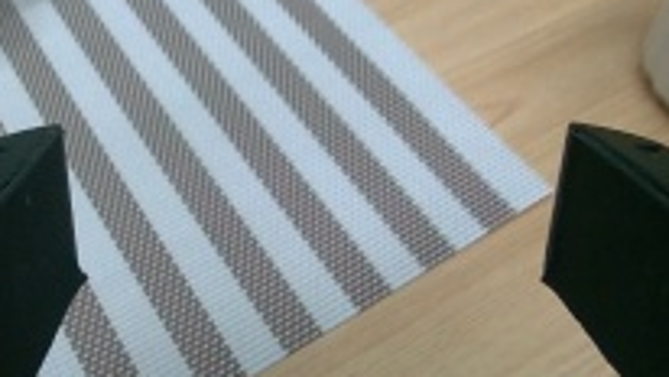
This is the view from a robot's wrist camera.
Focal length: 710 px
What distance is pixel [151, 173] from the camera at? A rough figure will do. Tell me briefly.
Depth: 20 cm.
what depth is pixel [384, 349] at
A rough figure will do. Tell me briefly.
The depth is 18 cm.
Let me check the distance from pixel [151, 173] to pixel [543, 108]. A rough figure will do. Tell me briefly.
13 cm or so.
Is pixel [222, 346] nearer the camera than pixel [375, 160] is?
yes
How far do you reckon pixel [358, 170] is from pixel [222, 346]? A rough figure will do. Tell me briefly.
Best guess: 7 cm.
